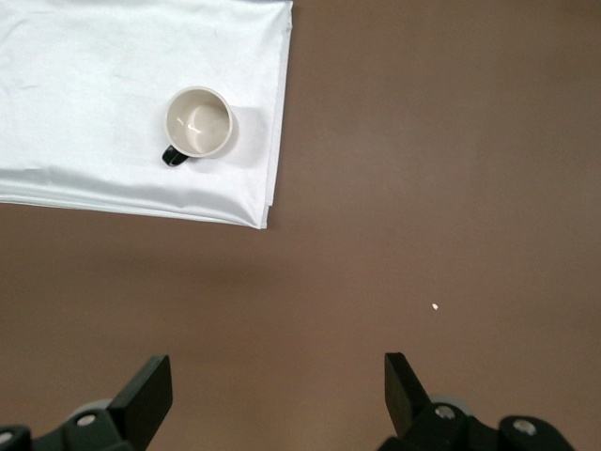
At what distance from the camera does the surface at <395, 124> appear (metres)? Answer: Estimated at 0.577 m.
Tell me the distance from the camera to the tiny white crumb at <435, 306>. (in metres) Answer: Close to 0.613 m.
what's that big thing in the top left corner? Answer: it's a folded white cloth.
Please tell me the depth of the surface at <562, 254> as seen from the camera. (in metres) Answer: Its depth is about 0.604 m.
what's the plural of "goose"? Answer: geese
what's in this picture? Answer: a mug sits on a folded white cloth on a brown surface, with a tiny white speck off to the right and two black gripper fingers at the bottom edge.
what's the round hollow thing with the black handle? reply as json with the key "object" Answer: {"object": "mug"}
